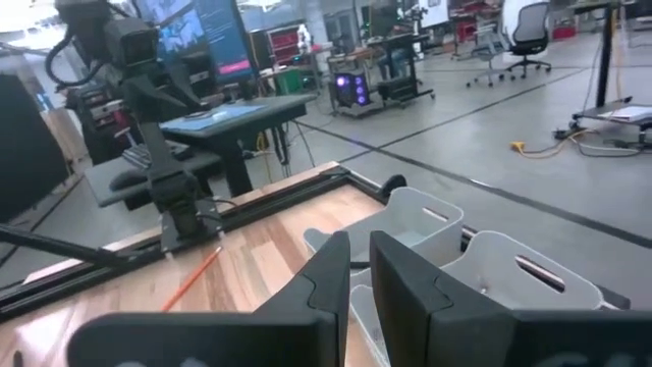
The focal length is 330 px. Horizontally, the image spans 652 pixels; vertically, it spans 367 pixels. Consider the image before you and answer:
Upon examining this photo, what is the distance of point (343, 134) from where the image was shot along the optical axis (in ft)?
14.376

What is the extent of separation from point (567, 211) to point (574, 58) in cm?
449.1

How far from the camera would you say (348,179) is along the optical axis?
79.1 cm

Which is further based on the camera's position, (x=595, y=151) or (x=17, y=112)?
(x=17, y=112)

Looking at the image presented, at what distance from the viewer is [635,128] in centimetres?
261.9

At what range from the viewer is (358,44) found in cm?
536.9

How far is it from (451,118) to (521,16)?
2315mm

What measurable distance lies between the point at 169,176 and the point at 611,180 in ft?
8.505

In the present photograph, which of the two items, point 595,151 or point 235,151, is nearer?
point 235,151

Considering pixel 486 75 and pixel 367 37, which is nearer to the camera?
pixel 367 37

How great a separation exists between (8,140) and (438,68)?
638.2 cm

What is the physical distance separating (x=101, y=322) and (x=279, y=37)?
562.9 cm

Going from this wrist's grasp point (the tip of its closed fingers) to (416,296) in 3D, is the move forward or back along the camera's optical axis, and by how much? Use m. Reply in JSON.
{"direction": "back", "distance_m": 0.043}

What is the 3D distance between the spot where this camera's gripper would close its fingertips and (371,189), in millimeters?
606

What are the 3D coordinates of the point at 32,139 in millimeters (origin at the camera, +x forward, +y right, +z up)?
(3942, -3553, 556)

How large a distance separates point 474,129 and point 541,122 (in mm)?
615

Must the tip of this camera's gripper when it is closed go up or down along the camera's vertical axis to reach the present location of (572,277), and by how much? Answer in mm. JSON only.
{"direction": "down", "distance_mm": 69}

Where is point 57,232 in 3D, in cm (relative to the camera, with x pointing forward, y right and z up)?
(333.2, -274.4, -48.6)

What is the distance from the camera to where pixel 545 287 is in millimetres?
334

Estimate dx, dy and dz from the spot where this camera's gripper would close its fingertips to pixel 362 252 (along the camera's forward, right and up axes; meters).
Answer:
(0.424, 0.047, -0.089)

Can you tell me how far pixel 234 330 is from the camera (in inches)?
1.41

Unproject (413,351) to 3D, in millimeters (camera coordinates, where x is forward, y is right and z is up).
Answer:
(70, 18, -35)

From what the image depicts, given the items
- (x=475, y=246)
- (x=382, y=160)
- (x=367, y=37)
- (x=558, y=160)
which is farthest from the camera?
(x=367, y=37)

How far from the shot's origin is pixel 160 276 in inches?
23.66

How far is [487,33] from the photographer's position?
546.5cm

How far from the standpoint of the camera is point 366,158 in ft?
11.171

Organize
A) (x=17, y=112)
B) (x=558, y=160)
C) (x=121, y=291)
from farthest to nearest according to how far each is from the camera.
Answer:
1. (x=17, y=112)
2. (x=558, y=160)
3. (x=121, y=291)
